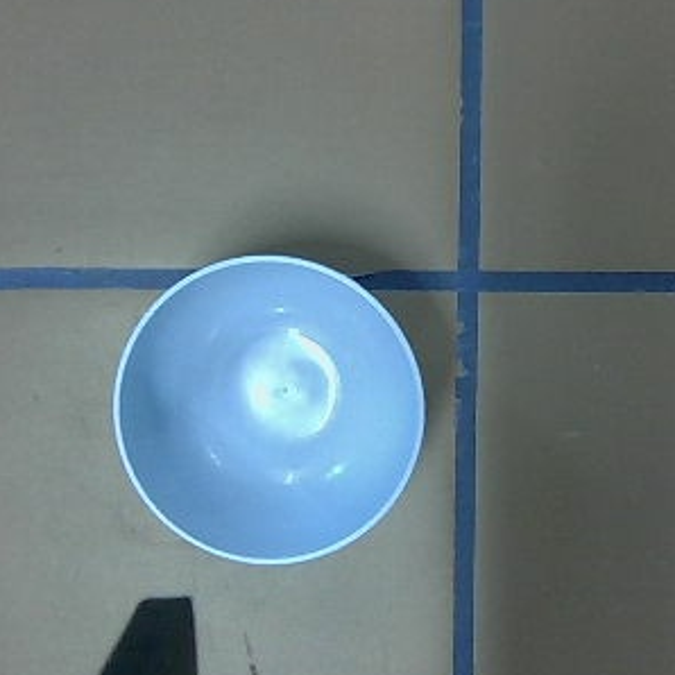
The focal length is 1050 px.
The light blue bowl seen at (x=268, y=386) — how wide is it in reality? Report lengths in centimeters. I'd say 13.7 cm.
Say the depth of the light blue bowl seen at (x=268, y=386). Report lengths in centimeters. Somewhere near 51.2 cm.
